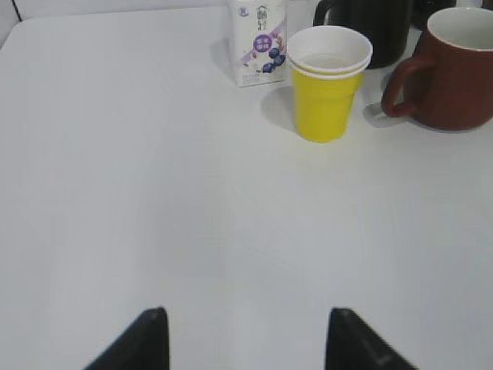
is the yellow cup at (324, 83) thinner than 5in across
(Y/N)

Y

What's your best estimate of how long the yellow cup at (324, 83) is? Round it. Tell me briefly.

I'd guess 4in.

